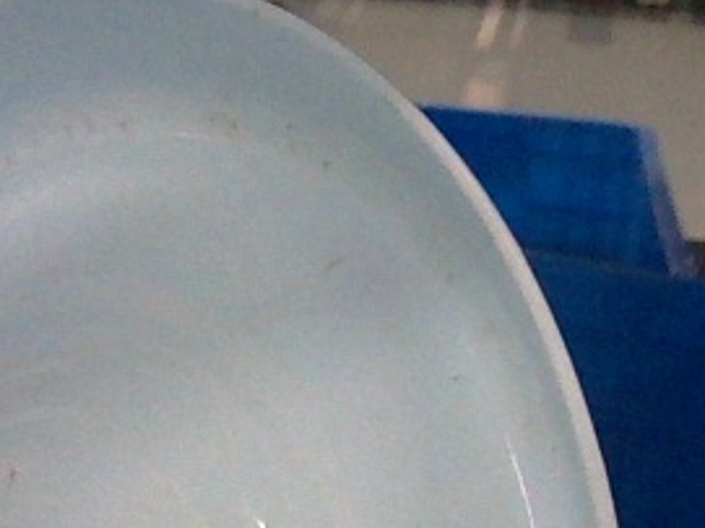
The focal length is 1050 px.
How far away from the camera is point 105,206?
15.6 cm

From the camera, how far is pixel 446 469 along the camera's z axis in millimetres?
114

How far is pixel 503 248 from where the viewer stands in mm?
96

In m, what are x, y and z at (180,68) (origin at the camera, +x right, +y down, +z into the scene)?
(-0.022, -0.025, 0.142)

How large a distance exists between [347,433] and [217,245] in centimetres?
3.4

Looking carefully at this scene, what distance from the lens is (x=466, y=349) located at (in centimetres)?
11.4

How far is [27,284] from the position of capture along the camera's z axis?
0.161m

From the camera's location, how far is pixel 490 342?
10.9cm

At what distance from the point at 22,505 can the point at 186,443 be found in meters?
0.028

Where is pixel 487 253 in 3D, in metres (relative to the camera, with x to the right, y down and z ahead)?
(0.013, -0.001, 0.101)

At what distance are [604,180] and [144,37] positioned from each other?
83.6 cm

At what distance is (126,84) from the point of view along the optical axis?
150 mm

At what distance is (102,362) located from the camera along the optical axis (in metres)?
0.153

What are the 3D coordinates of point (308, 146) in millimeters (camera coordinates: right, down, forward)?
(-5, -14, 132)

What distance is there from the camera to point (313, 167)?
0.133 metres
